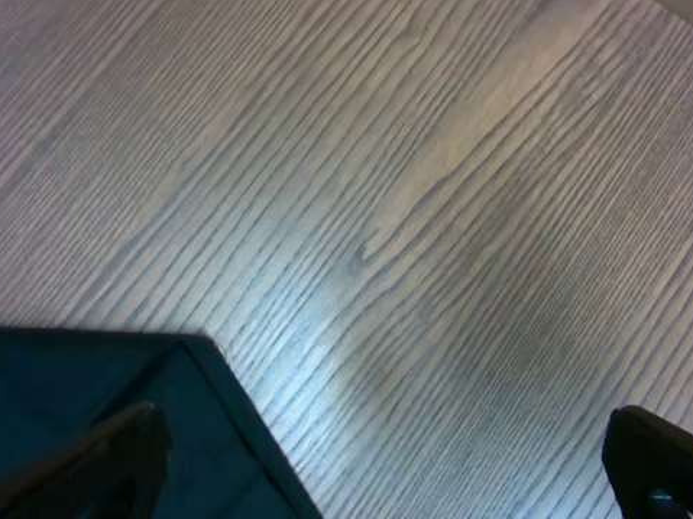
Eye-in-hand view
Q: Depth of the spot at pixel column 676, row 130 from the viewer?
A: Approx. 28.5 centimeters.
Q: Depth to the spot at pixel column 116, row 405, please.
A: Approx. 28.9 centimeters.
Q: What's the z-distance of the spot at pixel column 498, row 49 from the camera?
A: Approx. 30.0 centimeters.
Q: What is the depth value of the spot at pixel column 269, row 101?
A: Approx. 30.6 centimeters.
Q: What's the distance to the spot at pixel column 576, row 155 from the camera position?
A: Approx. 28.8 centimeters.
Q: What is the distance between the camera and the spot at pixel column 261, row 174?
A: Approx. 30.1 centimeters.
